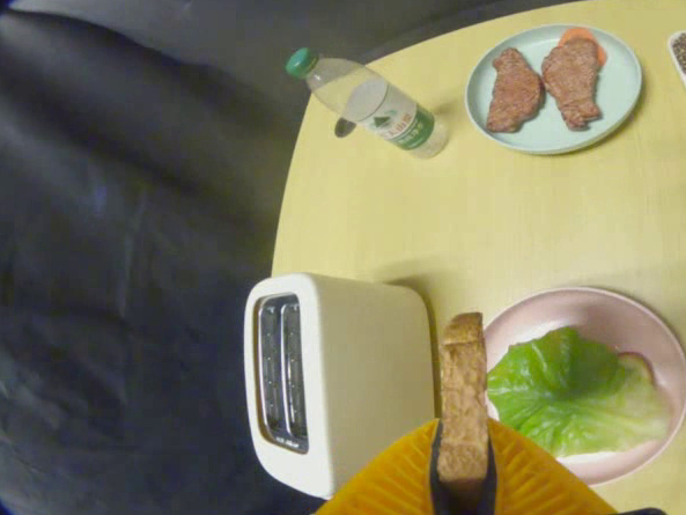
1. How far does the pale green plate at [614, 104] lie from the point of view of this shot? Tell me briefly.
From the lens, the pale green plate at [614, 104] is about 0.286m away.
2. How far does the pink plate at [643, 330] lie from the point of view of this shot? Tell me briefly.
From the lens, the pink plate at [643, 330] is about 0.227m away.
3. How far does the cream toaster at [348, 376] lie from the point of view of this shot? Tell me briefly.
From the lens, the cream toaster at [348, 376] is about 0.292m away.
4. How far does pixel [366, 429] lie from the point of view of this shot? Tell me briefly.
From the lens, pixel [366, 429] is about 0.288m away.
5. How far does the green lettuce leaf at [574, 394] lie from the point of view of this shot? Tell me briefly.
From the lens, the green lettuce leaf at [574, 394] is about 0.253m away.
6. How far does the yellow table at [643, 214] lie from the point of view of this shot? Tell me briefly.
From the lens, the yellow table at [643, 214] is about 0.259m away.
